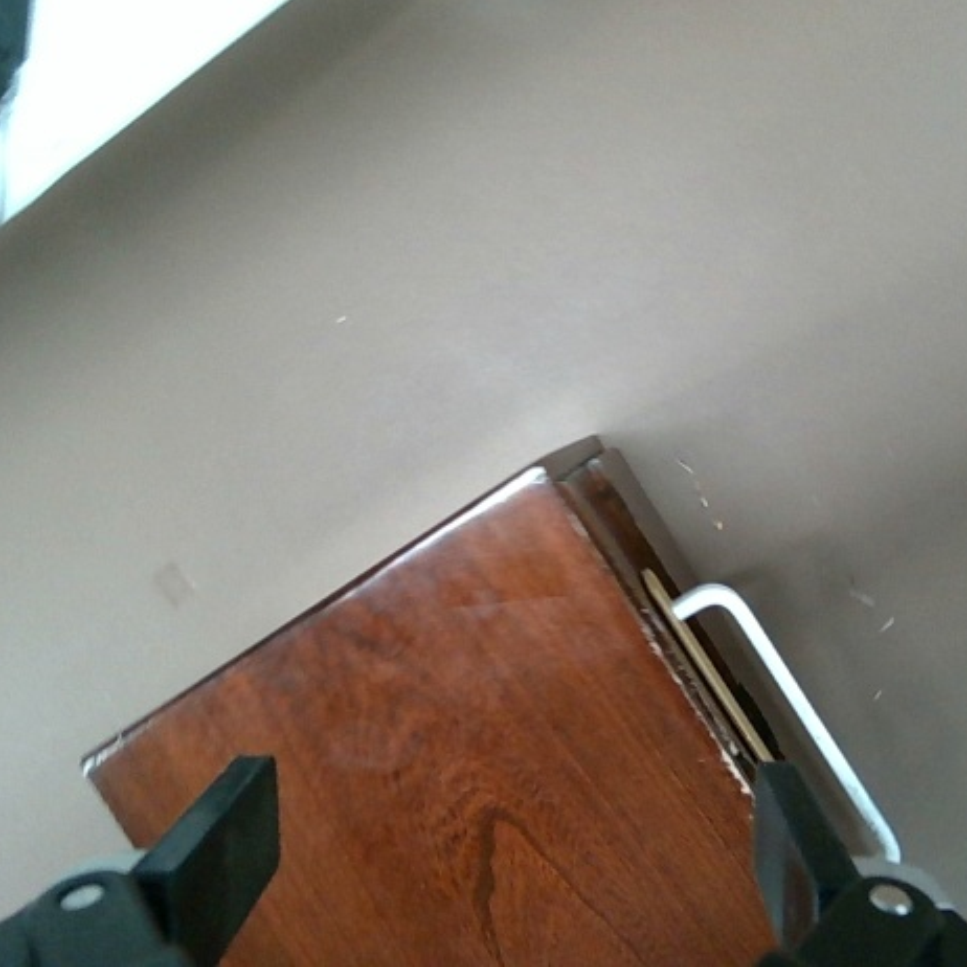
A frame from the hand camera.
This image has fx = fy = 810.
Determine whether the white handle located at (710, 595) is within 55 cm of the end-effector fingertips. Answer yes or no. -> Yes
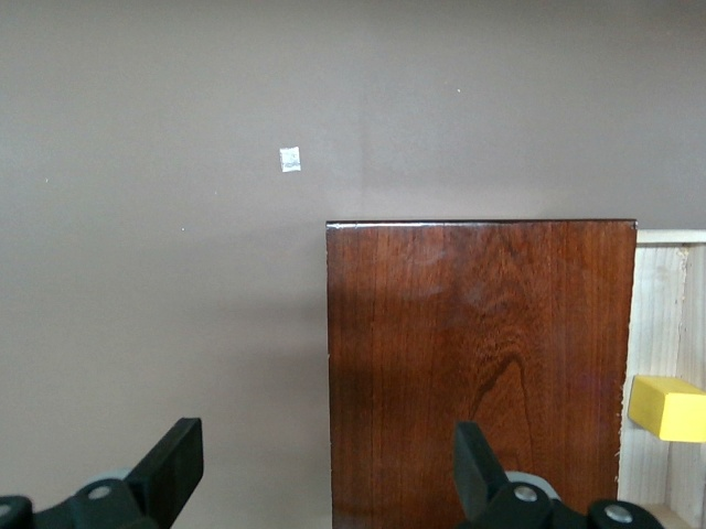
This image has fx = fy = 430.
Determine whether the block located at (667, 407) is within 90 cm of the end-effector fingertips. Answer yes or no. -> Yes
